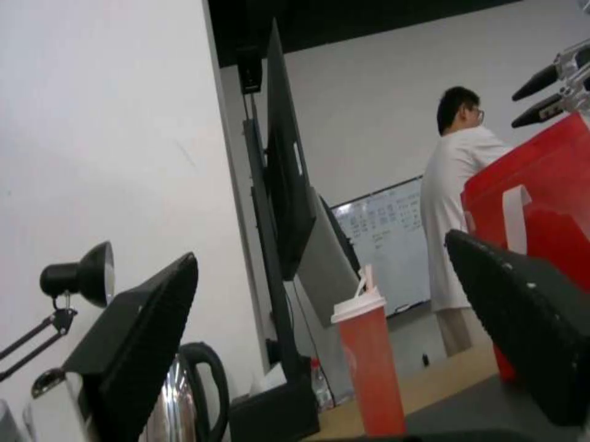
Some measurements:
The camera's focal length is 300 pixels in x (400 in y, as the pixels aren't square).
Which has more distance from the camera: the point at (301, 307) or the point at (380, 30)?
The point at (380, 30)
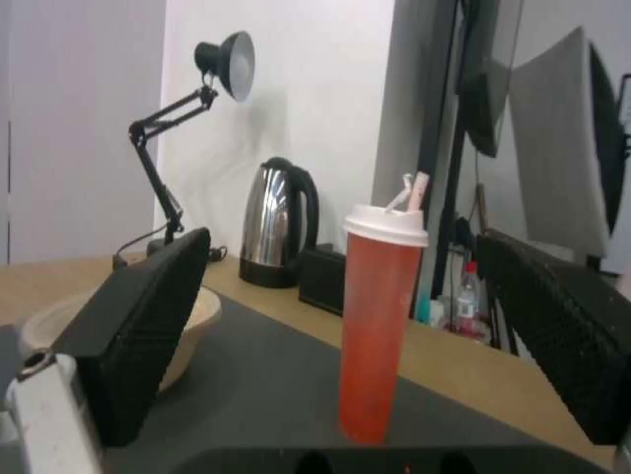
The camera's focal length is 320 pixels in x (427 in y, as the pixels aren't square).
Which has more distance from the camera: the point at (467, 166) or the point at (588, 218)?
The point at (467, 166)
